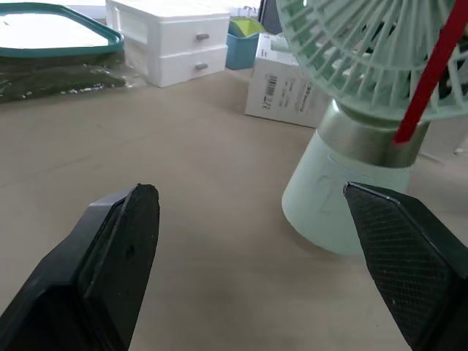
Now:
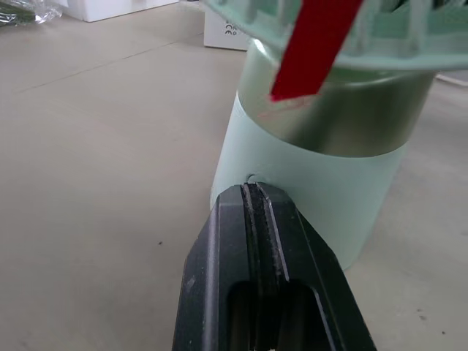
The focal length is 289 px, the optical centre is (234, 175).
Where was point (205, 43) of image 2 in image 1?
[245, 112]
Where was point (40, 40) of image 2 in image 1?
[130, 102]
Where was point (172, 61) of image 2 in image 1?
[222, 126]
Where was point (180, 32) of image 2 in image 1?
[226, 100]
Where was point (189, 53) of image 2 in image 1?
[233, 119]
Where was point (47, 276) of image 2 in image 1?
[167, 262]
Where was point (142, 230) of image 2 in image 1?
[214, 244]
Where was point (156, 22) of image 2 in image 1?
[208, 89]
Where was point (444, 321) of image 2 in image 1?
[382, 312]
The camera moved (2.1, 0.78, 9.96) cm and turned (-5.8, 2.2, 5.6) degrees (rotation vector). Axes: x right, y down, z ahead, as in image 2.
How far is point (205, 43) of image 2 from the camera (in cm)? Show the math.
In image 1: (245, 112)
Lens distortion: small
Without the rotation = (245, 112) rotated by (5.8, -2.2, -5.6) degrees = (226, 80)
Parallax in y = 80 − 43 = 37 px
Pixels from centre = 80 − 175 = -95 px
Depth = (focal length × move down − pixels from centre × move ahead) / parallax = (289 × 0.78 − (-95) × 9.96) / 37 = (225.42 − (-946.2)) / 37 = 1171.62 / 37 = 31.7 cm
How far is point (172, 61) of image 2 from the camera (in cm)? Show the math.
In image 1: (222, 126)
Lens distortion: small
Without the rotation = (222, 126) rotated by (5.8, -2.2, -5.6) degrees = (204, 97)
Parallax in y = 97 − 61 = 36 px
Pixels from centre = 97 − 175 = -78 px
Depth = (focal length × move down − pixels from centre × move ahead) / parallax = (289 × 0.78 − (-78) × 9.96) / 36 = (225.42 − (-776.88)) / 36 = 1002.3 / 36 = 27.8 cm
